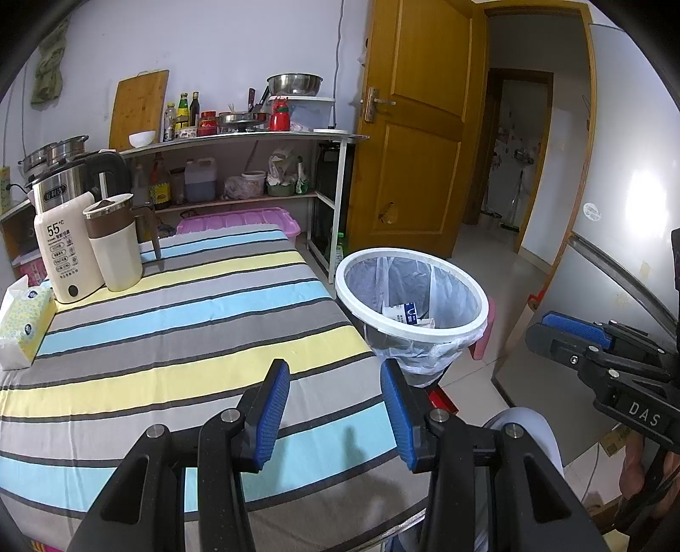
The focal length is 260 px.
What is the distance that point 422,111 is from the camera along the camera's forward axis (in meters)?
1.043

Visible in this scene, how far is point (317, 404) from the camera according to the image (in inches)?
8.25

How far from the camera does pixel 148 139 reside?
66.2 centimetres

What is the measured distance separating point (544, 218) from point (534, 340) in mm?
2573

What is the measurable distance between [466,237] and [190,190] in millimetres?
2303

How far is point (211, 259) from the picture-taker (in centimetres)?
40.2

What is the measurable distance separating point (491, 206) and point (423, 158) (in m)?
2.192

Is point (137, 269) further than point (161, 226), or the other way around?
point (161, 226)

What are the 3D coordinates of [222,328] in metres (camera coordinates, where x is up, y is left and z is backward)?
(-0.036, 0.129, -0.272)

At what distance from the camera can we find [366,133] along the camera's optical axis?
1.049 metres

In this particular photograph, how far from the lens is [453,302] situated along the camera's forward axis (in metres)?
0.439

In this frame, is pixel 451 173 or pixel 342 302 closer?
pixel 342 302

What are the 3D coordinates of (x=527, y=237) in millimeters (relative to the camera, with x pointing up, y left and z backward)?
(583, -1876, -2020)

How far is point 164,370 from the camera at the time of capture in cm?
21.2

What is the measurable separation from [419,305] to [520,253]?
7.816 ft

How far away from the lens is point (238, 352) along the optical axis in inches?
9.76

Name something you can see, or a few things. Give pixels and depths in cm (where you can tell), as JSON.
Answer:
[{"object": "brown-lidded jug", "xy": [115, 246], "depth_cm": 26.8}, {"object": "striped tablecloth", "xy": [170, 348], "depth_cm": 23.6}, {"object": "tissue pack", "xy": [24, 327]}]

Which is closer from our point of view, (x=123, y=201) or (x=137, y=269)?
(x=123, y=201)
